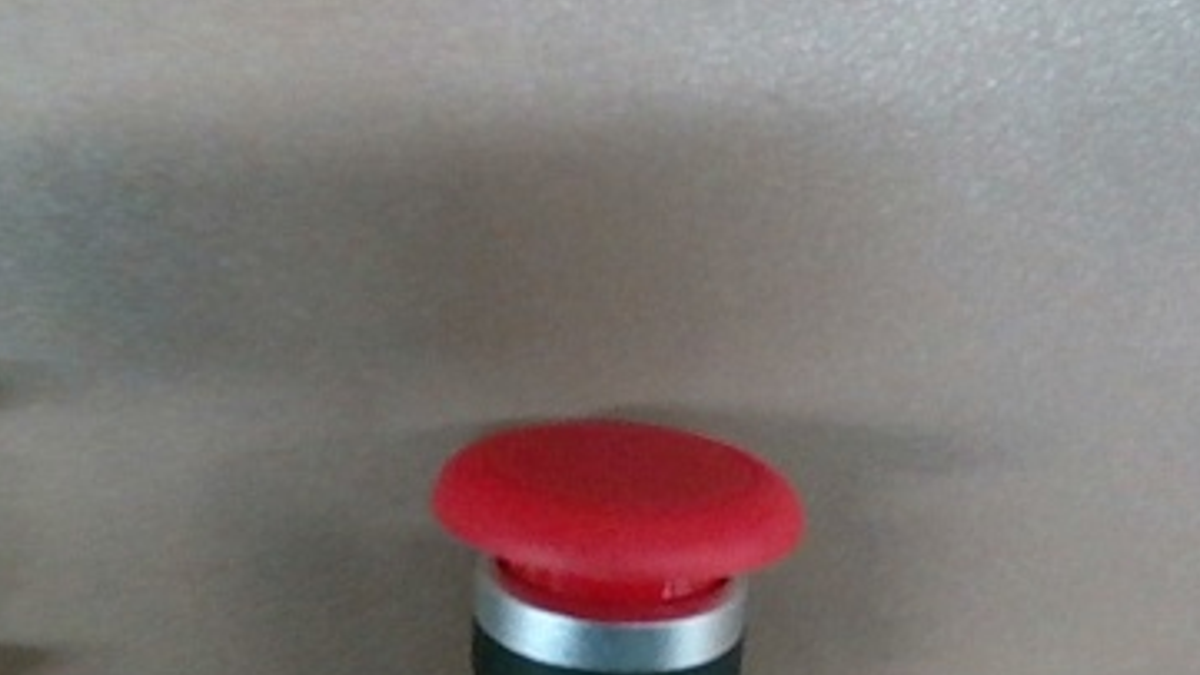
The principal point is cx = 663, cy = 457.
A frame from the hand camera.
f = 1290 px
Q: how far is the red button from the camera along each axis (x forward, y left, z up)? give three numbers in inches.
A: (5.0, 0.2, -0.2)
